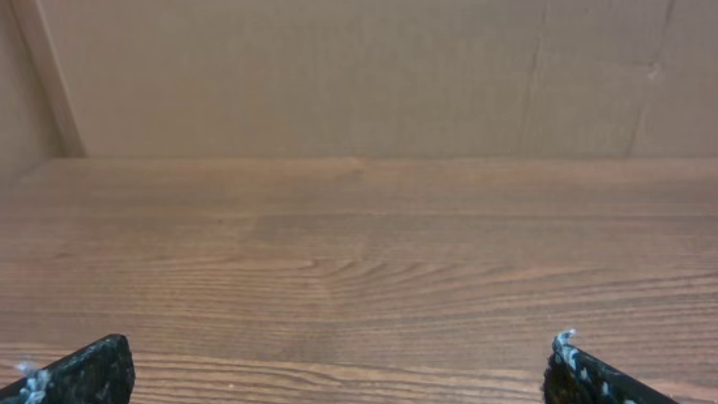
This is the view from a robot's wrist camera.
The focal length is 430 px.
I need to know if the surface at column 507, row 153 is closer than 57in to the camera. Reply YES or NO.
YES
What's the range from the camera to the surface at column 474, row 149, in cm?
61.4cm, roughly.
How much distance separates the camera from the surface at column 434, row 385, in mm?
I'd say 284mm.
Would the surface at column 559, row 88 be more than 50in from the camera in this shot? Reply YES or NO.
NO
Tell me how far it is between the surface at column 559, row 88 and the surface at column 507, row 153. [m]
Roughly 0.106m.
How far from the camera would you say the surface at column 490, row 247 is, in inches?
That's 16.4in.
